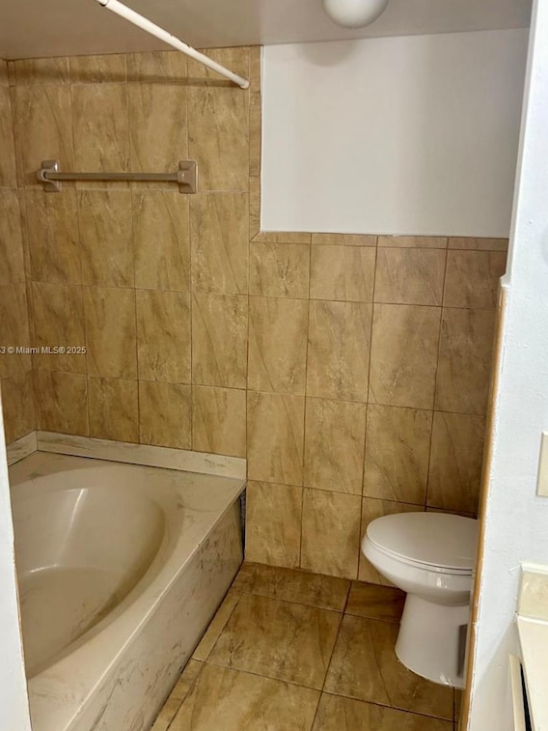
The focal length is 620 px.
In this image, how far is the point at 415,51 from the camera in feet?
6.87

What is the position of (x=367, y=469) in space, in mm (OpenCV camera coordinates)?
(367, 410, 2470)

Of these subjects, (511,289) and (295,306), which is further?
(295,306)

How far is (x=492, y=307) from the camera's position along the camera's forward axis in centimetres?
219

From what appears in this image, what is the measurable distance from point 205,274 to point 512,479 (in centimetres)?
158

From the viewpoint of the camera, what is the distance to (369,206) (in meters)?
2.26

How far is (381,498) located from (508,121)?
145 centimetres

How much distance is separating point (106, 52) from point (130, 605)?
78.1 inches

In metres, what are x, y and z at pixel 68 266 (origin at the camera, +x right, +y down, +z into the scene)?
(-0.88, -0.43, 2.65)

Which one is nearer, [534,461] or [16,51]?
[534,461]

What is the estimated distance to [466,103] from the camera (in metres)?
2.09

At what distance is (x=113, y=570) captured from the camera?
2.45 m

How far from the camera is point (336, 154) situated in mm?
2252

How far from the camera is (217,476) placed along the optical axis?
8.73 ft

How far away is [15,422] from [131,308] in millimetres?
753

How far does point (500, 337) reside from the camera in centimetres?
116

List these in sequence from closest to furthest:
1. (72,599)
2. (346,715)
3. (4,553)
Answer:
(4,553) < (346,715) < (72,599)

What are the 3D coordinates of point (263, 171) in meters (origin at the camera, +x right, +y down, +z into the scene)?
(-0.04, -0.73, 2.34)

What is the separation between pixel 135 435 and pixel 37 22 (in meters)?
1.62

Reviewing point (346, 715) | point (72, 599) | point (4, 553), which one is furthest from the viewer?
point (72, 599)

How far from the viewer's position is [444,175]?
7.09 feet

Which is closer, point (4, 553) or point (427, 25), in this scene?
point (4, 553)

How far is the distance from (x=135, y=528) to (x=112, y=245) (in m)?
1.16
